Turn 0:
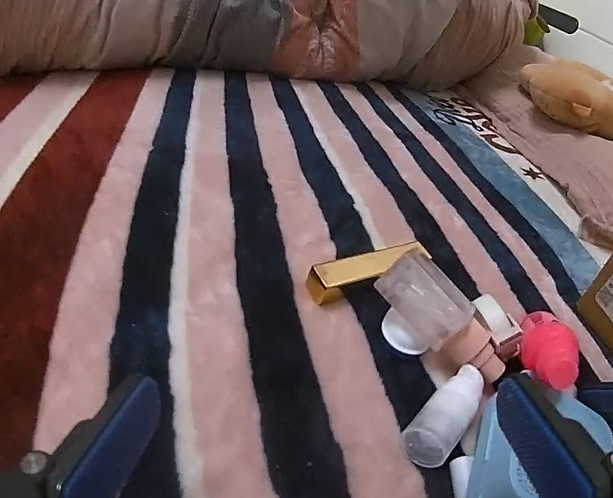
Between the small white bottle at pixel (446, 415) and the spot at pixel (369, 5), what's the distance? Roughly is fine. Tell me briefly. Roughly 524 millimeters in a straight line.
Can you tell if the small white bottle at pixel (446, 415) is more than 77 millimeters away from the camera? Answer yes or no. yes
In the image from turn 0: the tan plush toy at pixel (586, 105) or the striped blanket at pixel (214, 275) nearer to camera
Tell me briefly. The striped blanket is in front.
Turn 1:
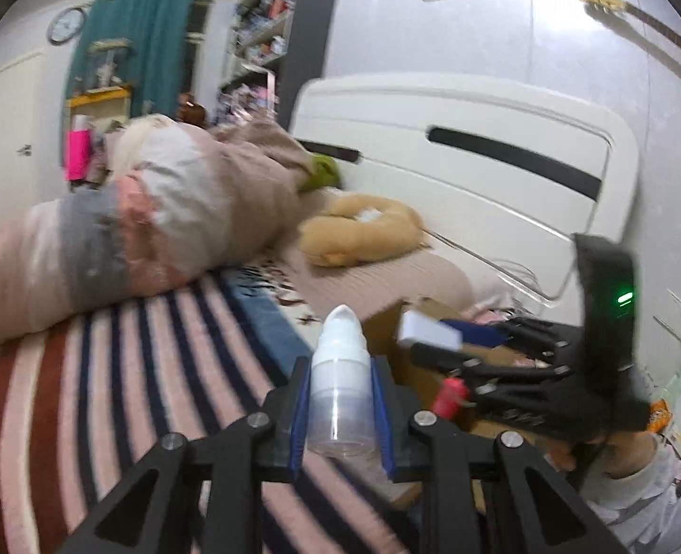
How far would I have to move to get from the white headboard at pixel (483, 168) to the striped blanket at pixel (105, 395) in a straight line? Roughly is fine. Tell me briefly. That's roughly 964 millimeters.
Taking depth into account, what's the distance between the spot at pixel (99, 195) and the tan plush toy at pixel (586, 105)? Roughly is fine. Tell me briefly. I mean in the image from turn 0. The distance is about 615 millimeters.
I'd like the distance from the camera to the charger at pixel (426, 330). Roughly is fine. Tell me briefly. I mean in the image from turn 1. Somewhere near 203 millimeters.
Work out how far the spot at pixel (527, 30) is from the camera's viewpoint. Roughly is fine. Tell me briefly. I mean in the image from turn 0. The camera is 744 millimeters from the spot at pixel (527, 30).
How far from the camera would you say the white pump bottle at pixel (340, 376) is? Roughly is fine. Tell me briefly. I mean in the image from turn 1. Roughly 101 millimeters.
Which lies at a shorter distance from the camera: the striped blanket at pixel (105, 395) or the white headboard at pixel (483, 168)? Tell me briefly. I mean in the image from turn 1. That would be the striped blanket.
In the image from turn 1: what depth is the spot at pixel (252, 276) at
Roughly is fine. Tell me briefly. Somewhere near 701 millimeters.
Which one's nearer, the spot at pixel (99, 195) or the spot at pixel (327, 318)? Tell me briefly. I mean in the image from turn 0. The spot at pixel (327, 318) is nearer.
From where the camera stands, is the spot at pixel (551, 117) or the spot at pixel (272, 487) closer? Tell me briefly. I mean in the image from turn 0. The spot at pixel (272, 487).
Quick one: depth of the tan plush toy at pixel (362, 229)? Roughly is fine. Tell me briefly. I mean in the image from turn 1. Estimated at 620 millimeters.
